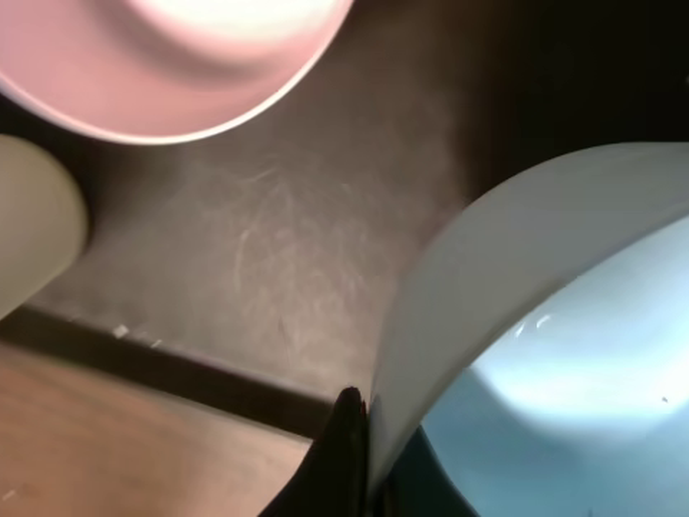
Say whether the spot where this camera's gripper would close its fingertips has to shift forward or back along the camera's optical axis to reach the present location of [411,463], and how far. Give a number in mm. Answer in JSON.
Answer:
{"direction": "back", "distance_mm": 28}

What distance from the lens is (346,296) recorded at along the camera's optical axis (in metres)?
0.18

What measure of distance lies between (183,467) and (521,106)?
221mm

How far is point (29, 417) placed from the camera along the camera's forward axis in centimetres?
23.5

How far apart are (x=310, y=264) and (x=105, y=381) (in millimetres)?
117

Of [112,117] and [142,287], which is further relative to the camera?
[142,287]

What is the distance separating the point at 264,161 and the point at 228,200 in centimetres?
2.1

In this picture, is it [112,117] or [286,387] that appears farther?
[286,387]

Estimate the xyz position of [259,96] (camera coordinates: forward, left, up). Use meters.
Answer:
(0.120, 0.022, 0.041)

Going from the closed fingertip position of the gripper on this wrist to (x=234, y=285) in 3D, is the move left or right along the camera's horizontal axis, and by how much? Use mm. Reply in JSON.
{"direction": "left", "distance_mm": 47}

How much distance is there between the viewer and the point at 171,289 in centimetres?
19.2

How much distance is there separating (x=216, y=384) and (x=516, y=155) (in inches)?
6.04

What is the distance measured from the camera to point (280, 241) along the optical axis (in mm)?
177

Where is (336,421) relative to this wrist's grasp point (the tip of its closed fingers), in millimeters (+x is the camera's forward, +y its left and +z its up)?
(-15, 6, 7)

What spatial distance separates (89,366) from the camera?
21.2 cm

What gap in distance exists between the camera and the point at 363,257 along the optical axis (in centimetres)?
17.4

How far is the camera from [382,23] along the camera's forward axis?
0.14 metres

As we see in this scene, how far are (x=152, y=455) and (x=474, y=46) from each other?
0.23m

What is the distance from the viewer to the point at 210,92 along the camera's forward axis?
0.15 meters

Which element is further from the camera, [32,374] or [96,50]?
[32,374]

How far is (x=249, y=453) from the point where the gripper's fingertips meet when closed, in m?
0.15

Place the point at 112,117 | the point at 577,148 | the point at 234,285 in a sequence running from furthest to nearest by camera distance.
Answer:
the point at 234,285 → the point at 577,148 → the point at 112,117

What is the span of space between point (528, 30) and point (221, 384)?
179 mm

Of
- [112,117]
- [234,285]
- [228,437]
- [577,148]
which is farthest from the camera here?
[228,437]

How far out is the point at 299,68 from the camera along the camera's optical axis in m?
0.11

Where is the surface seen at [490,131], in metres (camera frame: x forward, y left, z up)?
(0.151, -0.048, 0.042)

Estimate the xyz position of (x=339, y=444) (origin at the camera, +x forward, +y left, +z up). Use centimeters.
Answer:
(7.3, 0.1, -2.9)
